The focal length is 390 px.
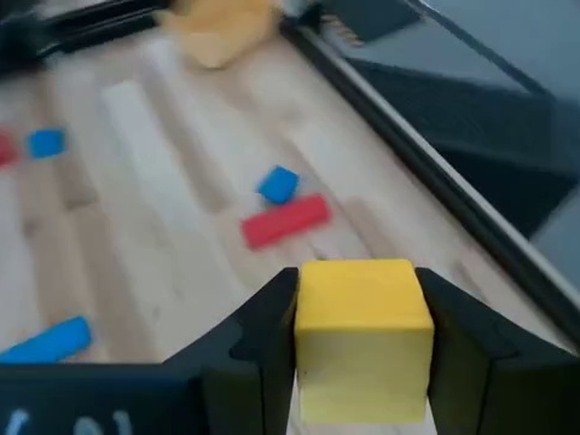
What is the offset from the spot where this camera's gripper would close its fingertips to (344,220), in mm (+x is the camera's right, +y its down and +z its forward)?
(42, -16, 305)

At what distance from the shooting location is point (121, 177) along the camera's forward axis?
0.463 m

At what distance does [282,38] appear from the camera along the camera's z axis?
59.8 centimetres

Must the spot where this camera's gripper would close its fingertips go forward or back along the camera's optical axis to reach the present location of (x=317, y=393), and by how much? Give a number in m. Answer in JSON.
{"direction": "back", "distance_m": 0.019}

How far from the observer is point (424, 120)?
0.866 metres

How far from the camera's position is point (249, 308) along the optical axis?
0.079 metres

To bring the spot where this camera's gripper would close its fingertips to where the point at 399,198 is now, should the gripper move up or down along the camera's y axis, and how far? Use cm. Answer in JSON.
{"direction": "up", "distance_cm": 4.0}

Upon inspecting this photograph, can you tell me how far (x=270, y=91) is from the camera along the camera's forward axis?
0.532 metres

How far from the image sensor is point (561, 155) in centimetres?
79.4

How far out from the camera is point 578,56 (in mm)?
1895

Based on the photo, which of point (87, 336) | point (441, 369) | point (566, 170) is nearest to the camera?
point (441, 369)

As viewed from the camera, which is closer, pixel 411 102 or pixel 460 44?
pixel 411 102

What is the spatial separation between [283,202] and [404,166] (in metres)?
0.151

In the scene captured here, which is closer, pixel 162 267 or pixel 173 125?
pixel 162 267

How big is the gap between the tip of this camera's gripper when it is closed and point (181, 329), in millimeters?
288

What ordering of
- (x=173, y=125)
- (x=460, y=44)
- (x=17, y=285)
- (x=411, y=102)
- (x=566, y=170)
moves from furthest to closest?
(x=460, y=44), (x=411, y=102), (x=566, y=170), (x=173, y=125), (x=17, y=285)

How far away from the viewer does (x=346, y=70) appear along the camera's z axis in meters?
0.528

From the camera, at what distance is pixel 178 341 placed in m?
0.353

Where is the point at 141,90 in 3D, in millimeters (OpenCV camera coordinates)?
(-202, -175, 547)

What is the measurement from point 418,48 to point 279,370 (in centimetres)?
219.3

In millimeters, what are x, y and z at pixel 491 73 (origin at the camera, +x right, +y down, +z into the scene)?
(980, -704, 1843)

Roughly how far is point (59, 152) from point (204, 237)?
0.228 meters

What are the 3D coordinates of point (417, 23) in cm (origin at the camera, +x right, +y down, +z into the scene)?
(69.9, -106.2, 209.9)

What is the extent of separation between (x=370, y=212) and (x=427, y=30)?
2031 millimetres

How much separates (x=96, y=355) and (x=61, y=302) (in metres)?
0.069

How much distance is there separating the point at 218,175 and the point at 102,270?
0.156m
